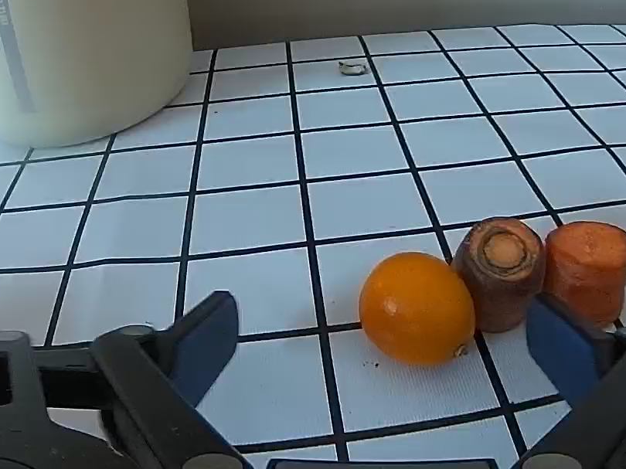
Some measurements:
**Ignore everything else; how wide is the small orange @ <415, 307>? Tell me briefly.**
32 mm wide.

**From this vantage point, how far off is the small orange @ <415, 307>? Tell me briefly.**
About 154 mm.

